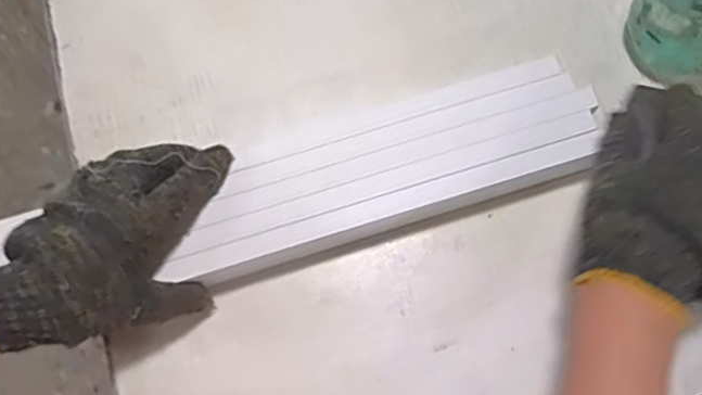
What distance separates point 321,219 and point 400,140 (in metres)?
0.08

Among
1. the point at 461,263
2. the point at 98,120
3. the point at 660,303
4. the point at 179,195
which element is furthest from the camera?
the point at 98,120

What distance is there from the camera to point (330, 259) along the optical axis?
48.4cm

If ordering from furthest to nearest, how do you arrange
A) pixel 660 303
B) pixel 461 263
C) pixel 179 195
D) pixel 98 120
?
pixel 98 120, pixel 461 263, pixel 179 195, pixel 660 303

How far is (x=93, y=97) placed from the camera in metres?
0.54

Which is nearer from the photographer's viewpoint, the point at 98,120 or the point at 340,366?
the point at 340,366

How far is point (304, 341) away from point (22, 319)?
0.17m

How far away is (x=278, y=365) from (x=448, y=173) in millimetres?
177

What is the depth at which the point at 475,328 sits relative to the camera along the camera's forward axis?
465 millimetres

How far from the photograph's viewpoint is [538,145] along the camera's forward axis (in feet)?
1.50

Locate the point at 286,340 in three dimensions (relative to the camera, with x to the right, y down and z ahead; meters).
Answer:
(-0.044, 0.100, 0.471)

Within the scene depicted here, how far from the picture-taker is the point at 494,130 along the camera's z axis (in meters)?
0.46

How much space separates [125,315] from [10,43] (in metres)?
1.32

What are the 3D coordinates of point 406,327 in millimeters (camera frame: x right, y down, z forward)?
(39, 91, 467)

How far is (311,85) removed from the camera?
0.52 meters

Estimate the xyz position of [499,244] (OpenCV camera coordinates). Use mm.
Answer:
(108, 34, 481)

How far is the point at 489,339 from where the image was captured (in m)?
0.46

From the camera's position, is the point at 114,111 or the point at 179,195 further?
the point at 114,111

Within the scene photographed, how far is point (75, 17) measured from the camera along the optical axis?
0.56 meters

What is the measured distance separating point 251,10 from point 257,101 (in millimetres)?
84

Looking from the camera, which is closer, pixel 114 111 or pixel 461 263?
pixel 461 263

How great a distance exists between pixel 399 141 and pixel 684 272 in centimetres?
20.0

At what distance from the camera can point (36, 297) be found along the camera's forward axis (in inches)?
15.40
